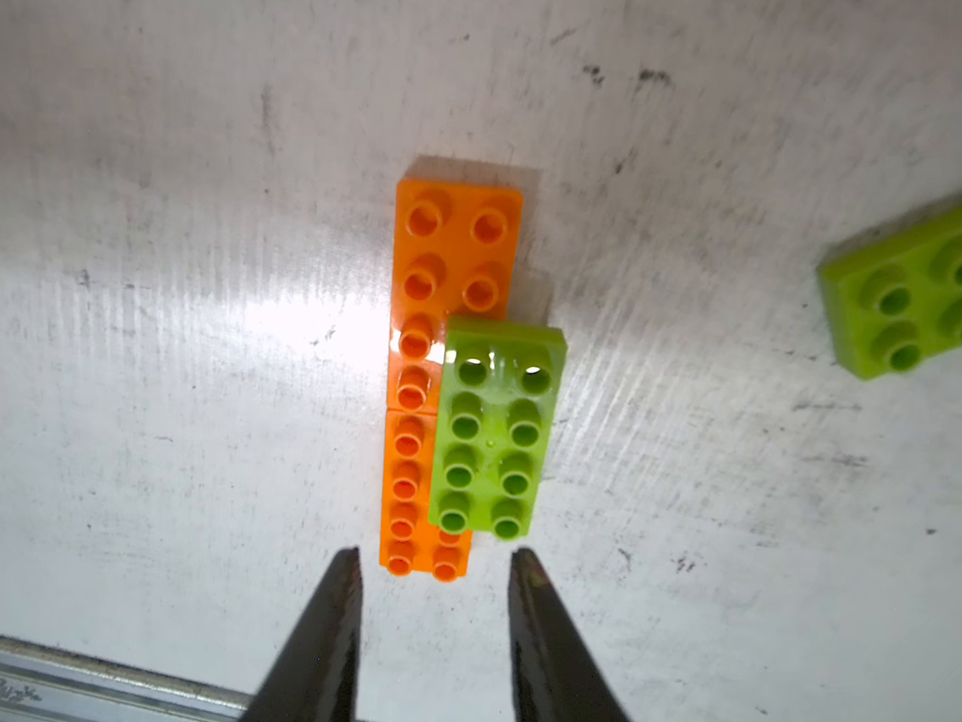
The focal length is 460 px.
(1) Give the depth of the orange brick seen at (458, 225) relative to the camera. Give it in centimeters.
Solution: Roughly 11.7cm from the viewpoint.
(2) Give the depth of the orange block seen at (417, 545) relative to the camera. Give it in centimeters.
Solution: Roughly 15.3cm from the viewpoint.
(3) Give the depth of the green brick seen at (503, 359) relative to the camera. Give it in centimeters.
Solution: Roughly 11.8cm from the viewpoint.
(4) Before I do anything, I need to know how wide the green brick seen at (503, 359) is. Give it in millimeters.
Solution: Somewhere near 30mm.
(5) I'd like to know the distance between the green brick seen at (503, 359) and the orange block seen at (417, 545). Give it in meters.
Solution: That's roughly 0.073m.
